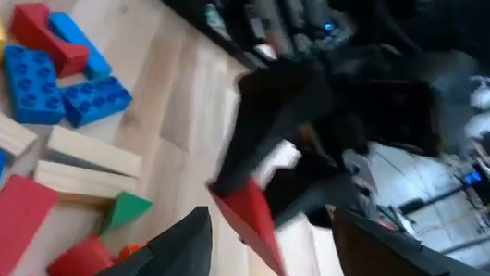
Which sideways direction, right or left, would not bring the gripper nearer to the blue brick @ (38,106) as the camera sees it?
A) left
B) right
B)
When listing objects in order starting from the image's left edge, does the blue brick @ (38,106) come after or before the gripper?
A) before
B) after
A)
